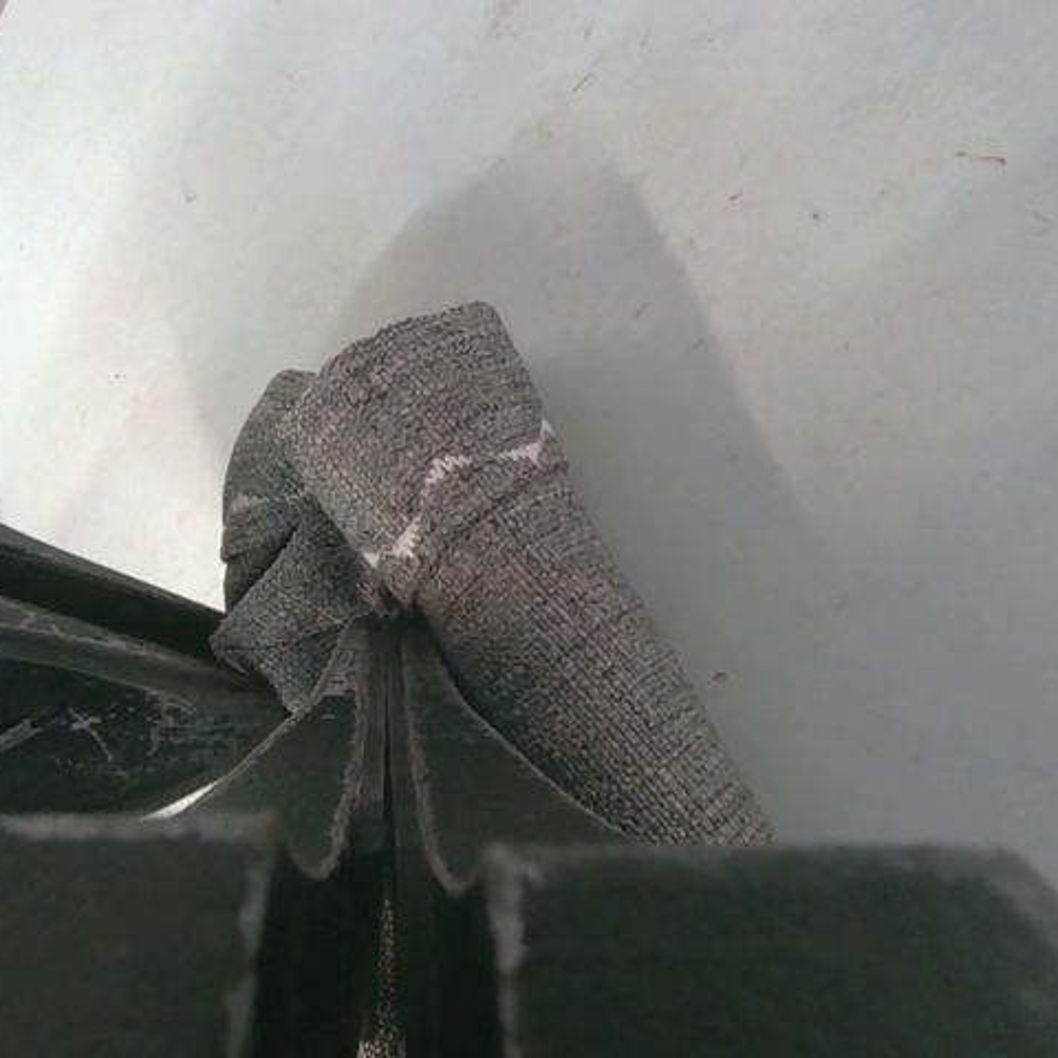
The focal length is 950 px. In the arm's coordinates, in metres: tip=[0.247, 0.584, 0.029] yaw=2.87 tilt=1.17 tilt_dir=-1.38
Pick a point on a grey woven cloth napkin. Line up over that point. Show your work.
Grey woven cloth napkin: pixel (400, 505)
Where the gripper would land: (388, 637)
Offset right in the picture ~ 0.029 m
Offset up in the picture ~ 0.016 m
Picture right, in the arm's axes = (cos(yaw), sin(yaw)) = (cos(2.87), sin(2.87)) = (-0.963, 0.268)
Picture up, in the arm's axes = (-sin(yaw), cos(yaw)) = (-0.268, -0.963)
Move = offset right * picture right + offset up * picture up = 0.029 * (-0.963, 0.268) + 0.016 * (-0.268, -0.963) = (-0.032, -0.008) m
New position = tip + move = (0.247, 0.584) + (-0.032, -0.008) = (0.215, 0.576) m
Distance to move = sqrt((-0.032)**2 + (-0.008)**2) = 0.033 m
Lined up already (within 0.02 m)? 0.033 >= 0.02, so no
